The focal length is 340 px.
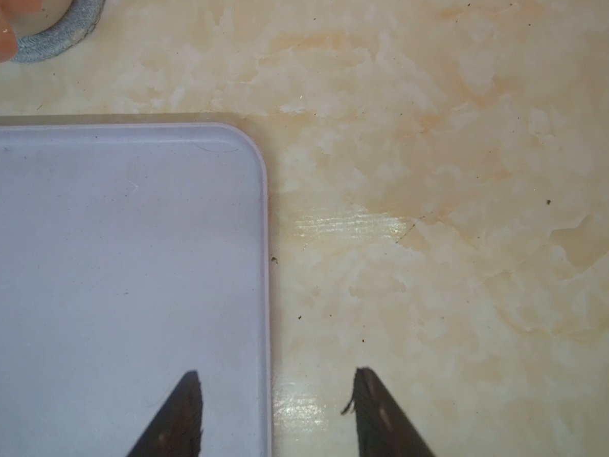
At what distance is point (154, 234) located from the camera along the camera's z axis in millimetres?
216

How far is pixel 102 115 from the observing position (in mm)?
216

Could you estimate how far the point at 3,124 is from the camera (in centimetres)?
21.1

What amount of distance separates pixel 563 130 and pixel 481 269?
0.104 meters

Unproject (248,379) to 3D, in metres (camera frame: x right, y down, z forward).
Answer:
(-0.036, 0.087, 0.222)

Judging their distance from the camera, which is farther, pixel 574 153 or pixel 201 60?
pixel 574 153

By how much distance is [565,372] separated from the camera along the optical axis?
24.1 centimetres

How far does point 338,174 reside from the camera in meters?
0.229

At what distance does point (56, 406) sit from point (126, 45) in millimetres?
223

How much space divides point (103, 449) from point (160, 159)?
0.563ft

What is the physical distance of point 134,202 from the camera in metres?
0.215

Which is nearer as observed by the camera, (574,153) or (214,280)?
(214,280)

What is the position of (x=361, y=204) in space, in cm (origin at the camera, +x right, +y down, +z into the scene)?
(3.6, -1.6, 23.0)

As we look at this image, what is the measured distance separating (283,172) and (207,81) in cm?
7.8

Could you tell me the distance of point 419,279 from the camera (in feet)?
0.766

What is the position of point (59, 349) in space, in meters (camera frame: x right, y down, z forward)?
(-0.155, 0.071, 0.213)

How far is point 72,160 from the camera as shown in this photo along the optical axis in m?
0.212

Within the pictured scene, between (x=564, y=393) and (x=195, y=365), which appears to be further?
(x=564, y=393)

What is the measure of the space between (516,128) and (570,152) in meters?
0.038

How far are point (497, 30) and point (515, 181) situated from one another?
98mm

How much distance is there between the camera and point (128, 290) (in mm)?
216
